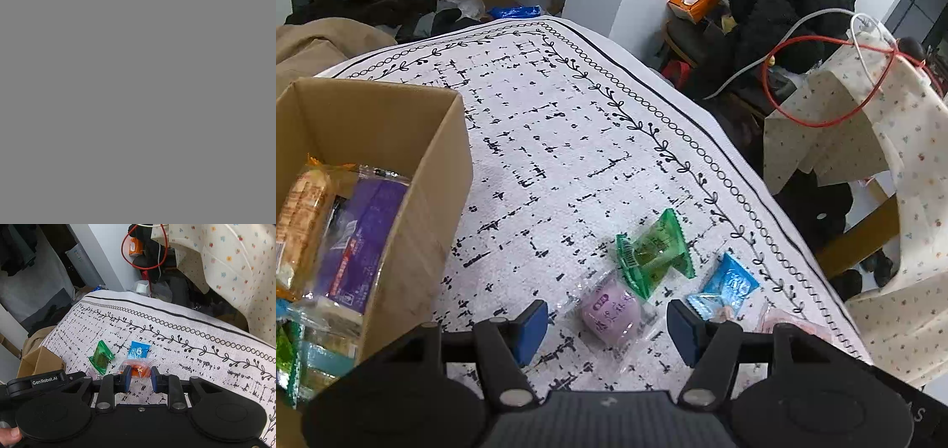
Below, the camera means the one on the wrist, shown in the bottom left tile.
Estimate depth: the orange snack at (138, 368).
14.0 centimetres.
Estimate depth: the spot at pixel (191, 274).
53.6 centimetres.
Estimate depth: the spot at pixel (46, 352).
25.7 centimetres.
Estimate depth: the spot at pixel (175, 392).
6.9 centimetres.
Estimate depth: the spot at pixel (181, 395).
6.6 centimetres.
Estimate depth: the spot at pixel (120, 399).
21.2 centimetres.
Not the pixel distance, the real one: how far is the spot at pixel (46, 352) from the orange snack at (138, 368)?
26.5 centimetres.
